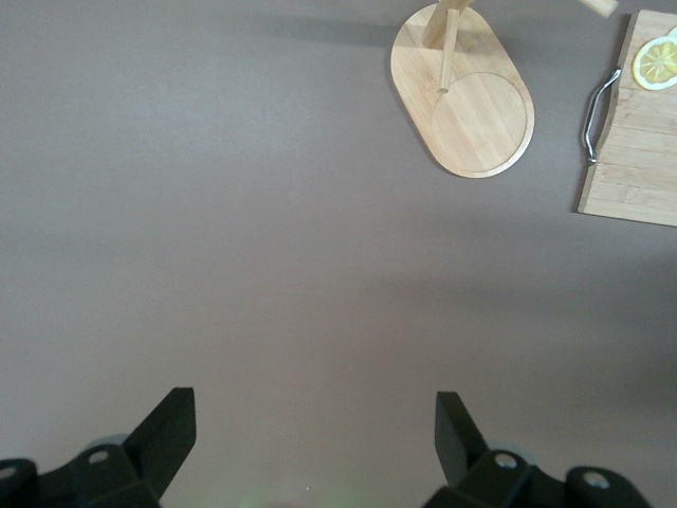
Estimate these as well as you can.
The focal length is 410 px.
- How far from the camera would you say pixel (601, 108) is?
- around 50.9 centimetres
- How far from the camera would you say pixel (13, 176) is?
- around 55.4 centimetres
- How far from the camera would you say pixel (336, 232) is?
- around 55.9 centimetres
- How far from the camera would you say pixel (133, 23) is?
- around 50.6 centimetres
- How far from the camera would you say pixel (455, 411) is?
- around 13.3 centimetres
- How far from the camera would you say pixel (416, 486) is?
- around 65.0 centimetres
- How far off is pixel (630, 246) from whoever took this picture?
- around 55.1 centimetres
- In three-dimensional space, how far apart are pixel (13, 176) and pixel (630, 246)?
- around 84.5 centimetres
